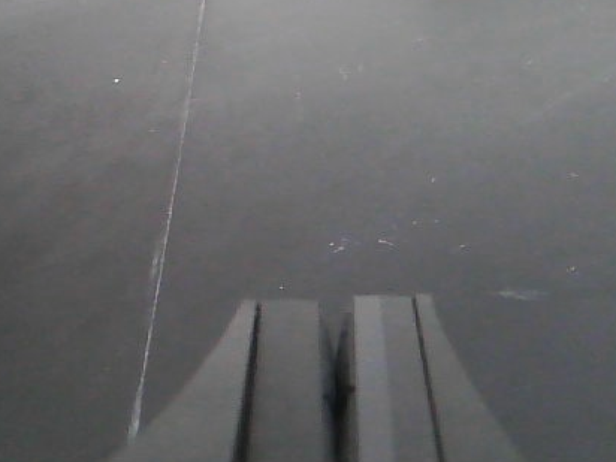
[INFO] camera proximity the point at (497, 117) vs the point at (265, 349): the point at (265, 349)
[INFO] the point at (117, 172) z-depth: 0.404m
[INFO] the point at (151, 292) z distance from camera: 0.330m
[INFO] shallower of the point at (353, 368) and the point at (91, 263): the point at (353, 368)
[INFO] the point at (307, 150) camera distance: 0.392m
